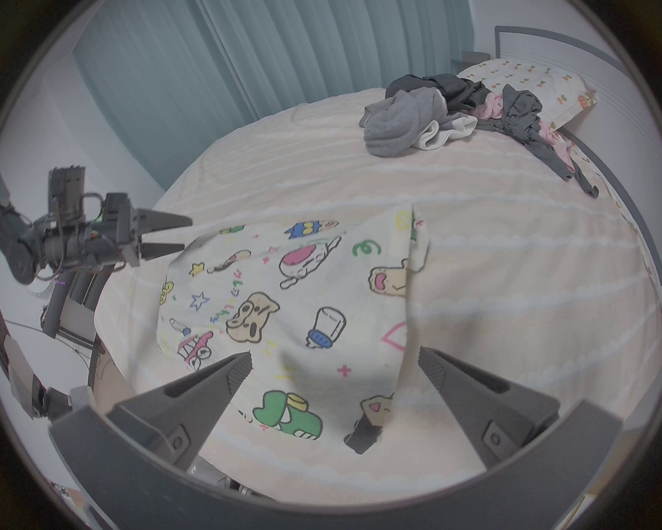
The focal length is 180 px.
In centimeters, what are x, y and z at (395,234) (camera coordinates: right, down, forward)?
(5.3, -2.6, 13.9)

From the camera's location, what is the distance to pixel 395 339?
0.11 m

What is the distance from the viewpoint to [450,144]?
27.7 cm

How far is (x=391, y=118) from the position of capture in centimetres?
26.7

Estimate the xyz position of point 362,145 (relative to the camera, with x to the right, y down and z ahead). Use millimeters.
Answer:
(70, -262, 341)

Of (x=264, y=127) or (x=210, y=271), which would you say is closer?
(x=210, y=271)

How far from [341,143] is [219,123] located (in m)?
1.55

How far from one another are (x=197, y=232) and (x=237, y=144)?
2.157ft

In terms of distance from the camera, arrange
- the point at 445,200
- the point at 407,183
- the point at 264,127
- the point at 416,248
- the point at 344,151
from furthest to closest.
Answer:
the point at 264,127 → the point at 344,151 → the point at 407,183 → the point at 445,200 → the point at 416,248

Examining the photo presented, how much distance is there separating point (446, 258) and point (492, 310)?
0.07 m

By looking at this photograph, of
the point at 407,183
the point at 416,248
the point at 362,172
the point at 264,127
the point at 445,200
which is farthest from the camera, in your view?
the point at 264,127

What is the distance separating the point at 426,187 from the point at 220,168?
0.69 m

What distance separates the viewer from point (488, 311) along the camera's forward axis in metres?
0.13

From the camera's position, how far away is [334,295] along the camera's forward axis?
0.13 m

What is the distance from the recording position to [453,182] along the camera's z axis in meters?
0.22

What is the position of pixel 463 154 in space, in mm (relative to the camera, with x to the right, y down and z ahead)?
(248, -207, 251)

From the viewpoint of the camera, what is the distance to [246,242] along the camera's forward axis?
0.681 feet

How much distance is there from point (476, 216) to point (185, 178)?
1.13m

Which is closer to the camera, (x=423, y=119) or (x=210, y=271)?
(x=210, y=271)

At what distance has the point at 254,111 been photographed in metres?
1.06

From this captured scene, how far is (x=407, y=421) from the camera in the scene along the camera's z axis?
0.349 ft

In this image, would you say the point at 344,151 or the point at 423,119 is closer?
the point at 423,119

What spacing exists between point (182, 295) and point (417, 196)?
326 millimetres
